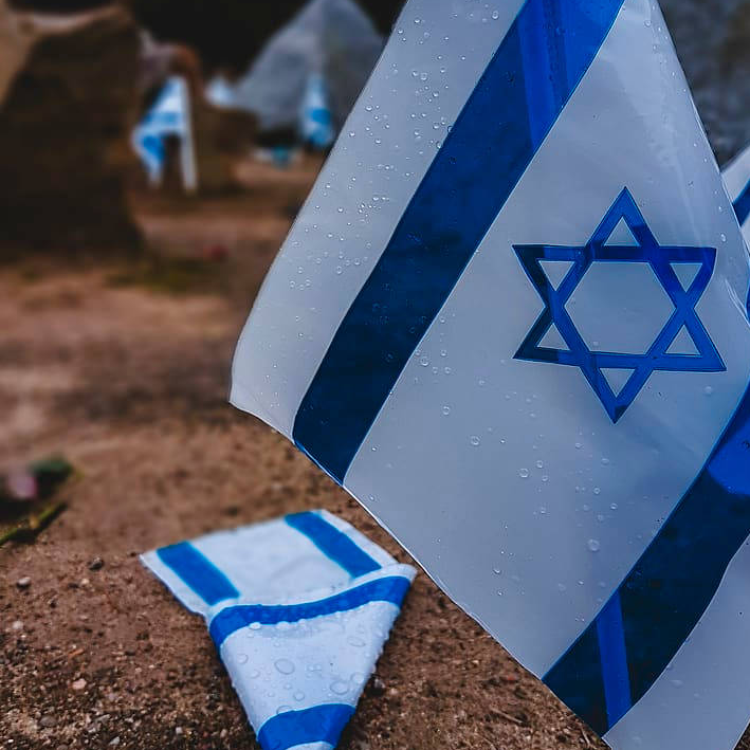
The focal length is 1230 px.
### Not the pixel distance, the real one: how far is the surface at (702, 533) from the gray rock located at (309, 54)? Roughly is fine. Tell me briefly.
approx 3412 mm

### Not the pixel distance, the real one: how far is the surface at (574, 587) from the surface at (593, 208)? Roughly is fine. Tell me briefly.
approx 114 mm

### How far away does the gray rock located at (309, 54) sit from the point where this was shot? Roughly is fine. Tell me briefly.
Close to 3664 mm.

### Estimate depth: the surface at (664, 191). Roughly is fine. Tell me briefly.
Estimated at 368 mm.

### camera to the surface at (574, 587) distance pls
Roughly is fine. Answer in a sentence.
The surface at (574, 587) sits about 370 mm away.

### camera to the surface at (702, 533) distance pls
Roughly is fine. Tell me briefly.
Depth: 366 mm.

